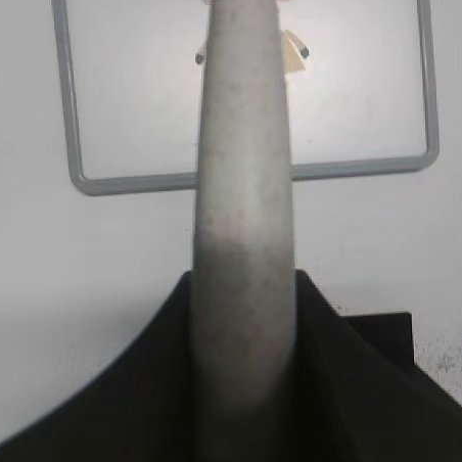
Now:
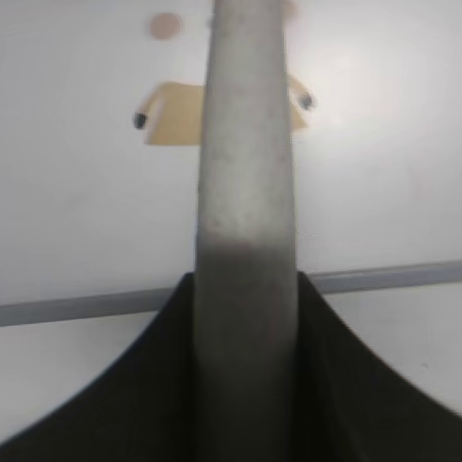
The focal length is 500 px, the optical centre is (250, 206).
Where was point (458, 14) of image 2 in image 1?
[396, 7]
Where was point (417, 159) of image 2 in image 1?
[370, 94]
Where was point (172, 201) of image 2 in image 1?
hidden
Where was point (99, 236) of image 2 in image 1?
[170, 136]
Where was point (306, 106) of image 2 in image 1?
[305, 56]
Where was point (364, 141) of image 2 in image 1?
[340, 81]
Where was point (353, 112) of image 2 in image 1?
[334, 63]
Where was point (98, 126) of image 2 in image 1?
[171, 63]
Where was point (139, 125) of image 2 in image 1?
[198, 61]
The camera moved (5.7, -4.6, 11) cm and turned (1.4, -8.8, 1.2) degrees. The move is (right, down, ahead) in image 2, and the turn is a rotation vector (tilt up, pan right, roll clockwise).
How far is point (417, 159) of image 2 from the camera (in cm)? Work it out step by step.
In image 1: (370, 94)
Lens distortion: small
Without the rotation = (370, 94) rotated by (-1.4, 8.8, -1.2) degrees = (452, 98)
Shift in y = 98 - 159 = -61 px
Pixels from centre = 98 - 206 = -108 px
Depth = (focal length * move down - pixels from centre * move ahead) / shift = (500 * (-4.6) - (-108) * 11) / (-61) = (-2300 - (-1188)) / (-61) = -1112 / (-61) = 18.2 cm
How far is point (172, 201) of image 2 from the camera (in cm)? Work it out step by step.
In image 1: hidden, so can't triangulate
Estimated depth ≈ 19.4 cm
